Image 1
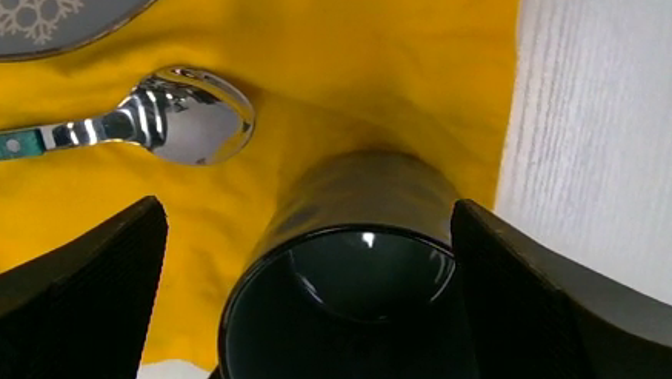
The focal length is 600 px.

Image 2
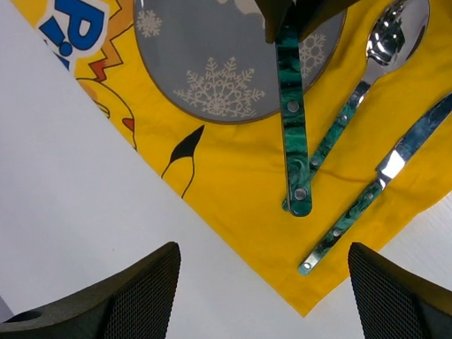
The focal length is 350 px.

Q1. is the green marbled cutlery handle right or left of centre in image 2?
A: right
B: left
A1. A: right

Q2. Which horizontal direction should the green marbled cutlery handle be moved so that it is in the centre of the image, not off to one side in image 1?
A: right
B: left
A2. A: right

